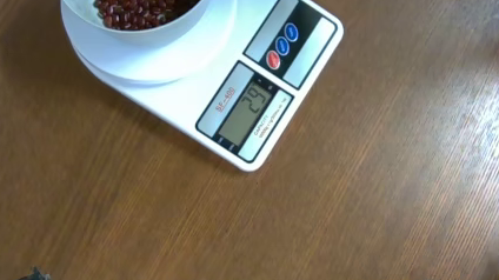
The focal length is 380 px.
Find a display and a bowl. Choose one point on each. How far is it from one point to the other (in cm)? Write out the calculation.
Display: pixel (255, 97), depth ≈ 31.4 cm
Bowl: pixel (152, 37), depth ≈ 27.2 cm
Difference in the image plane ≈ 8.4 cm
Depth difference = 31.4 − 27.2 = 4.2 cm
Distance = √(difference in the image plane² + depth difference²) = √(8.4² + 4.2²) = 9.4 cm
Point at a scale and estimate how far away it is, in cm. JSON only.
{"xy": [225, 81], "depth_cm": 31.3}
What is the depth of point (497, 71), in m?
0.333
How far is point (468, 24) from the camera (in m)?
0.339
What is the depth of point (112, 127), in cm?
33.3
